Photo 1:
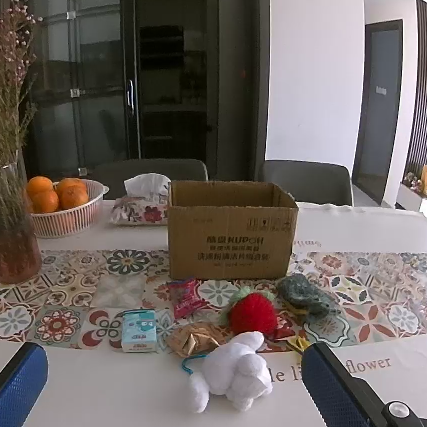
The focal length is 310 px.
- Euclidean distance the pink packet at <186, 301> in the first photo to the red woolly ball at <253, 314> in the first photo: 0.13 meters
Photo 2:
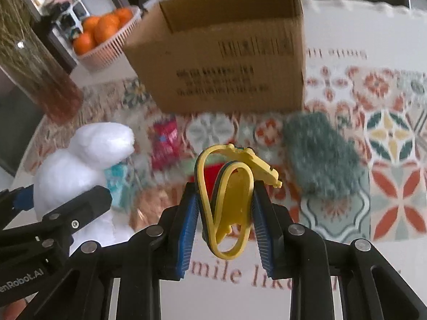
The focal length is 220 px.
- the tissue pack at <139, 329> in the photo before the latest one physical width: 0.05 meters
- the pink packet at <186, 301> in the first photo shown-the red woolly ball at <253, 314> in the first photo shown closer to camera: The red woolly ball
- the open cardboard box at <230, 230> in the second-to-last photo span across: 0.23 meters
